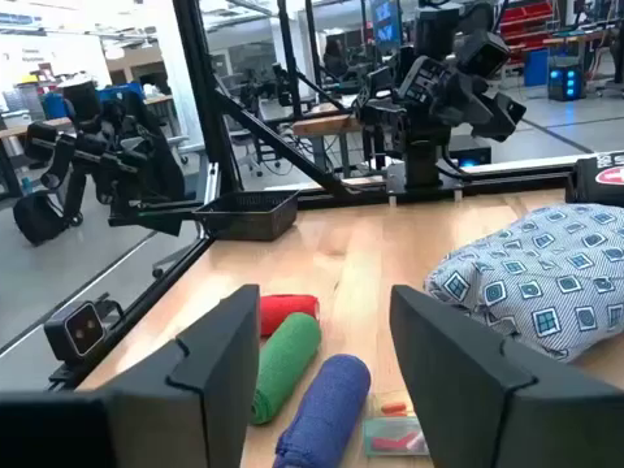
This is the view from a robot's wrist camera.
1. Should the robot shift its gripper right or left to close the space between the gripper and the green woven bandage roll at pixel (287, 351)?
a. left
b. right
a.
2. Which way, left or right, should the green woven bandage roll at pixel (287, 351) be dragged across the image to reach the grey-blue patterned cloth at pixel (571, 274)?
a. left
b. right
b.
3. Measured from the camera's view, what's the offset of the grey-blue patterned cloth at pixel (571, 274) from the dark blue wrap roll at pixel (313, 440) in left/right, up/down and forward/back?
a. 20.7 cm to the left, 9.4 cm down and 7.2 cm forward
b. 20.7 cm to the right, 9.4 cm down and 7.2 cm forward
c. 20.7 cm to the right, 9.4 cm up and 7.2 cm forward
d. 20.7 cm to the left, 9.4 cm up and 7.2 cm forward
c.
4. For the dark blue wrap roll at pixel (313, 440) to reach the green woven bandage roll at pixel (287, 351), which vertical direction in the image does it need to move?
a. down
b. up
b.
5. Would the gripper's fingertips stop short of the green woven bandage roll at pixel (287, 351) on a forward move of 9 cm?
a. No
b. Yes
b.
